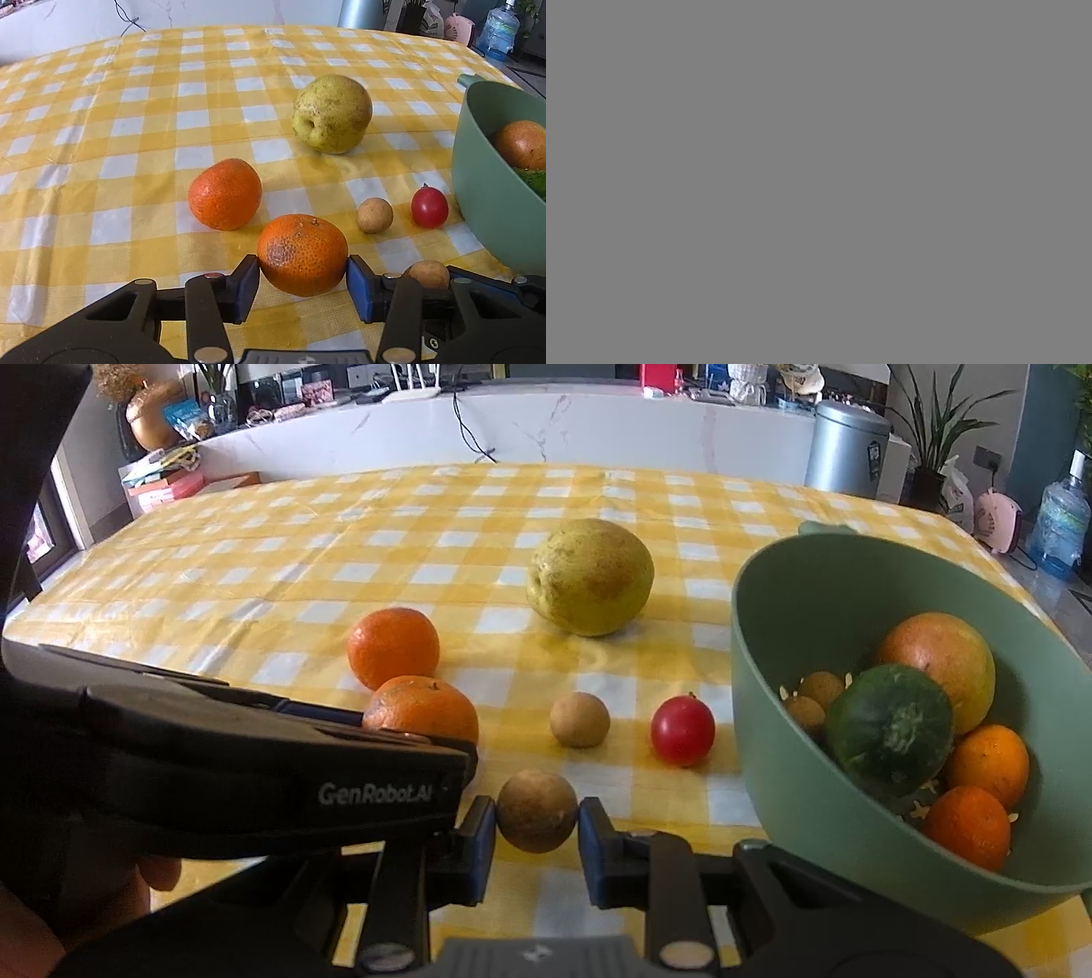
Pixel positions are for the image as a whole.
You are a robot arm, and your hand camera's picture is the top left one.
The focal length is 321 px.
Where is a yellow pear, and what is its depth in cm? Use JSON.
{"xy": [332, 112], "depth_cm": 22.1}
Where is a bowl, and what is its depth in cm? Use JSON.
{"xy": [477, 174], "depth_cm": 18.6}
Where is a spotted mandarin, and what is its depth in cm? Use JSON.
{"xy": [303, 252], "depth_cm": 13.5}
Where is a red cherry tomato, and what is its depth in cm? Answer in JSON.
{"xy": [430, 207], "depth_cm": 21.2}
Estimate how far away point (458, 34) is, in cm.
184.0
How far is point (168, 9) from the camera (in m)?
1.294
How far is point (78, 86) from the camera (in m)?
0.292
